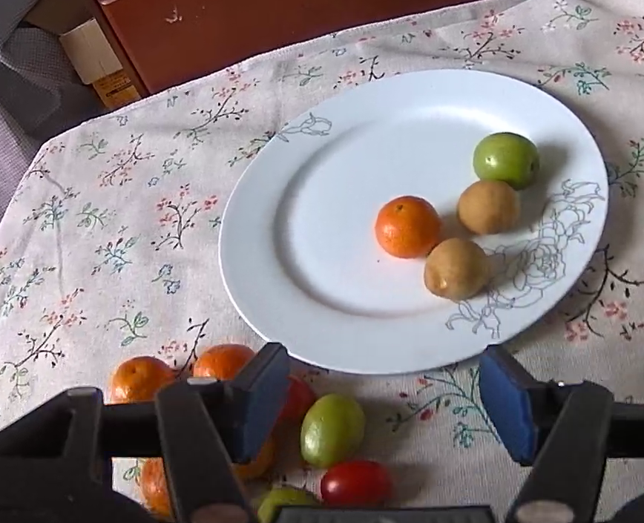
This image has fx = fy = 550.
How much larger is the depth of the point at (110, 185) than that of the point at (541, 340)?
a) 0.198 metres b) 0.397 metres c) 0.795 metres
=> a) 0.198 metres
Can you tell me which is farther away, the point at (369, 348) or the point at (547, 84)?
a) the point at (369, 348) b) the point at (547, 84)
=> b) the point at (547, 84)
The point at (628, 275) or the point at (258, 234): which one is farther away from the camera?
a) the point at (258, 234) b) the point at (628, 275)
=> a) the point at (258, 234)
